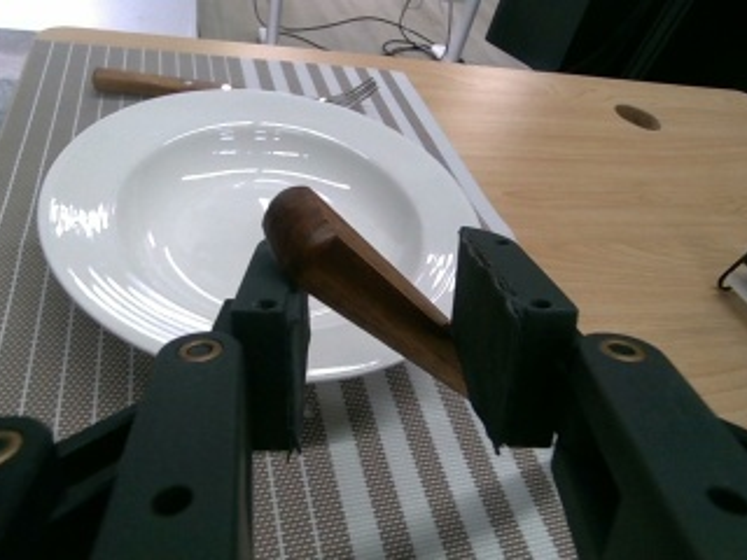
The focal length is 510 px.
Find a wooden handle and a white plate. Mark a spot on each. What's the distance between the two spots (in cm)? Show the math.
Wooden handle: pixel (327, 257), depth ≈ 8.9 cm
White plate: pixel (166, 180), depth ≈ 27.1 cm
Offset across the image ≈ 10.6 cm
Depth offset = 27.1 - 8.9 = 18.2 cm
Distance = sqrt(offset across the image^2 + depth offset^2) = sqrt(10.6^2 + 18.2^2) = 21.1 cm
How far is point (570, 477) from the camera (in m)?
0.076
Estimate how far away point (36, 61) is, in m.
0.359
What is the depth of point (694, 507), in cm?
4.9
